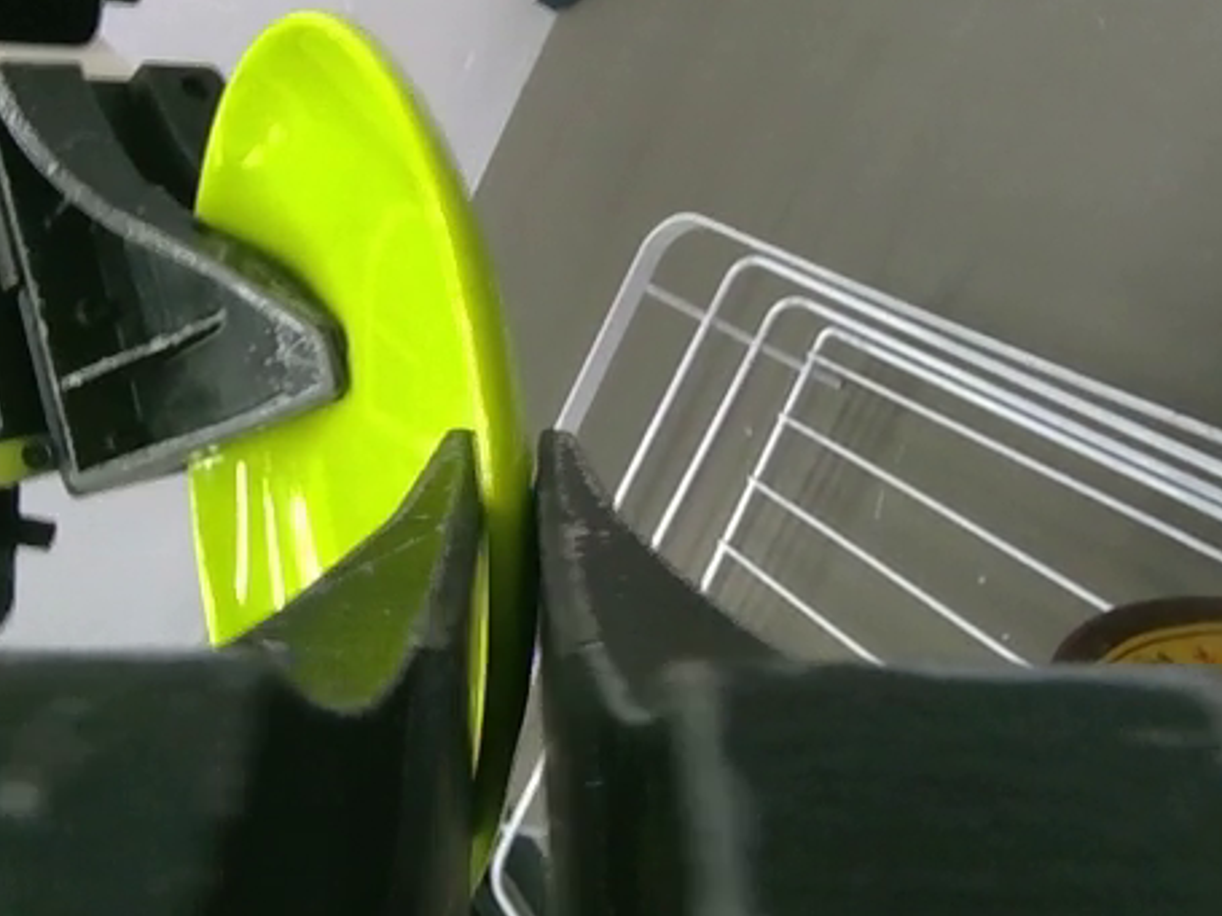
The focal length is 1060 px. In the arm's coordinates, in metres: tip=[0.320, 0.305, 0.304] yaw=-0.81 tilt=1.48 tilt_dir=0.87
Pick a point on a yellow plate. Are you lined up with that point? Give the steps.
Yellow plate: at (331, 170)
Spot straight below the gripper: (1211, 714)
Gap right in the picture ≈ -0.033 m
Gap up in the picture ≈ 0.060 m
Picture right, in the arm's axes = (cos(yaw), sin(yaw)) = (cos(-0.81), sin(-0.81)) = (0.689, -0.724)
Picture up, in the arm's axes = (-sin(yaw), cos(yaw)) = (0.724, 0.689)
Move = gap right × picture right + gap up × picture up = -0.033 × (0.689, -0.724) + 0.060 × (0.724, 0.689) = (0.021, 0.065) m
New position = tip + move = (0.320, 0.305) + (0.021, 0.065) = (0.341, 0.370) m
Distance to move = √(0.021² + 0.065²) = 0.068 m
Lined up (within 0.02 m)? 0.068 ≥ 0.02, so no
